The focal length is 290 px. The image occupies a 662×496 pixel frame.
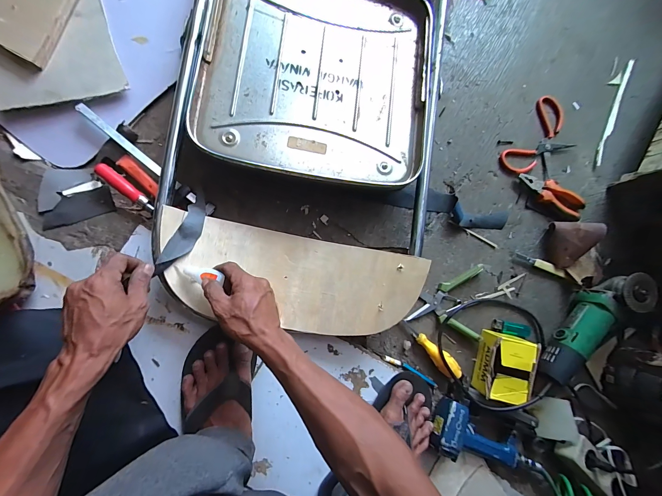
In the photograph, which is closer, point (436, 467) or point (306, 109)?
point (306, 109)

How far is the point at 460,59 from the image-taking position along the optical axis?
0.582m

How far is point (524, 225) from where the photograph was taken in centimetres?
58.7

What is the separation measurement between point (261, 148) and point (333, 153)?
117 millimetres

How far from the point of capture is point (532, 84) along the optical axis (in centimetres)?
59.7

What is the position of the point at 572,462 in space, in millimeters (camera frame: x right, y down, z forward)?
(457, 407, 549)

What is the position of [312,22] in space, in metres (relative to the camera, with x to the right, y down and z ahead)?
(-0.032, -0.386, 0.498)

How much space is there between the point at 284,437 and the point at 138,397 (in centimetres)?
24.8

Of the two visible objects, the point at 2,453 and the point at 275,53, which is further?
the point at 275,53

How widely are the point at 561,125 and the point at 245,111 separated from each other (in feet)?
2.047

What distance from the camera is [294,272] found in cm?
49.6

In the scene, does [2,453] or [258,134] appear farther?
[258,134]

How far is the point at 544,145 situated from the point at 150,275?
29.28 inches

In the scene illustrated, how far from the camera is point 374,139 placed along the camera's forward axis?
0.493 metres

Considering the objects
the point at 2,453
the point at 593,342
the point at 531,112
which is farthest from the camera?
the point at 531,112

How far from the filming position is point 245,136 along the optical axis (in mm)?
458

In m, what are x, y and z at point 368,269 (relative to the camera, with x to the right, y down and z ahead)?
(0.064, 0.036, 0.493)

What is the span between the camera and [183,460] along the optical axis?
311mm

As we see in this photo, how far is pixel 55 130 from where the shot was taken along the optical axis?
1.537 feet

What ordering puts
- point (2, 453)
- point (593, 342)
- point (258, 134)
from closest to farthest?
point (2, 453) → point (258, 134) → point (593, 342)

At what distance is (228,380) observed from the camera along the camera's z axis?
461 mm

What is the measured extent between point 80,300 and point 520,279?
27.89 inches

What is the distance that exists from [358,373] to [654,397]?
1.711 ft
